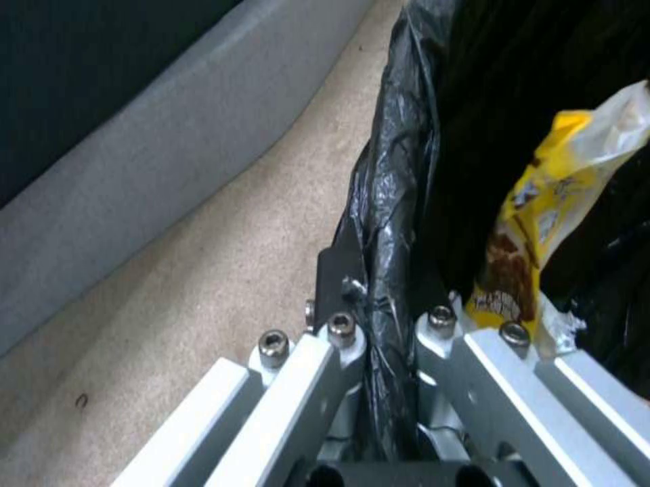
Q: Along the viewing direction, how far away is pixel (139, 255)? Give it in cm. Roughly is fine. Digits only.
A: 52
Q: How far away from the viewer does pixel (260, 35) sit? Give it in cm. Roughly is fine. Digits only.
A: 47
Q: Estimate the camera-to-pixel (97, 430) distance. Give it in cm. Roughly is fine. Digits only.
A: 41
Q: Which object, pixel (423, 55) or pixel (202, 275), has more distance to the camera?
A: pixel (202, 275)
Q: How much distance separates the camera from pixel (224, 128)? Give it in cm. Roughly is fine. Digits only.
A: 50
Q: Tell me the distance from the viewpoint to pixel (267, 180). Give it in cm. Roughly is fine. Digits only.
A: 56
